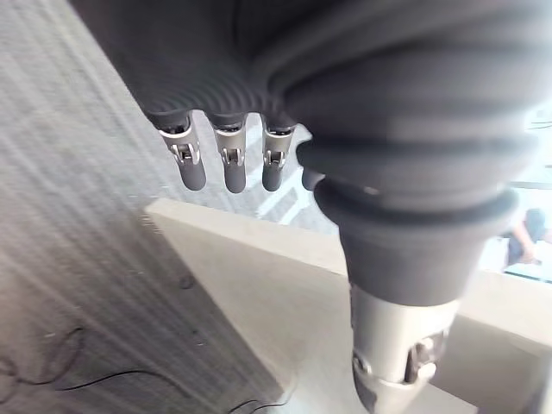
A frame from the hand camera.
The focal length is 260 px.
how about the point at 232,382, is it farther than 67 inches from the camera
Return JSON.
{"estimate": false}
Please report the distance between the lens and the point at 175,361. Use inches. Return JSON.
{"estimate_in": 32.8}
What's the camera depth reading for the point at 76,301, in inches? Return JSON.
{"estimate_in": 23.7}
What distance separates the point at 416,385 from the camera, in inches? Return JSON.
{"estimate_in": 4.0}
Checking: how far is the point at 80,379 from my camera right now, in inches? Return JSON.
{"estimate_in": 25.2}
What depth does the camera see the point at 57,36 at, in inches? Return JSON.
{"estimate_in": 19.6}
